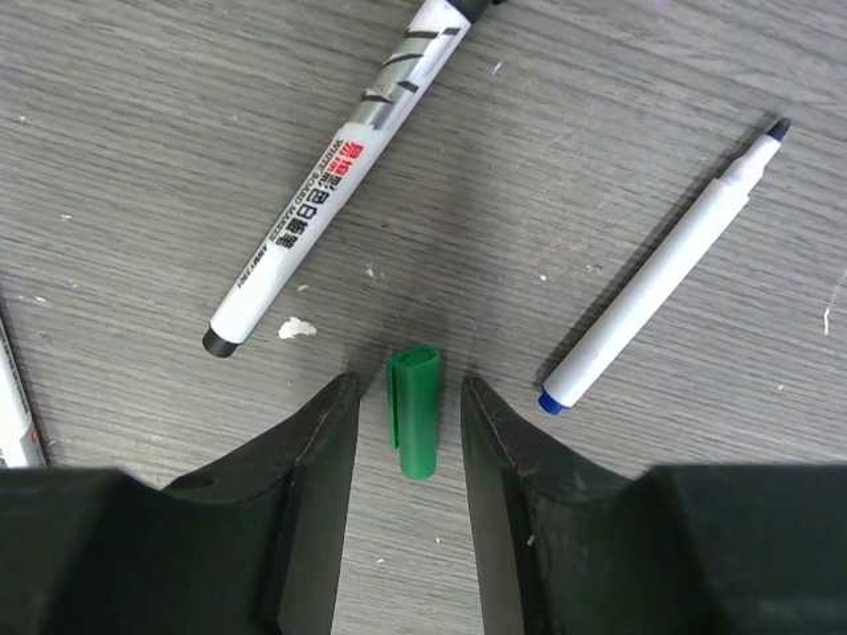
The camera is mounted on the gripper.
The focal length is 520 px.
Operator: Please estimate the real-world length of the white pen at (724,197), taking its longest visible dimension. In centimeters, please. No need to be exact.
Robot: 9 cm
Operator: Quick one: depth of the white pen at (724,197)? In centimeters, please. No need to be exact.
Robot: 12 cm
Operator: Please report the distance between the lens and the green cap at (413,371). In centimeters, please. No need to be exact.
Robot: 14 cm
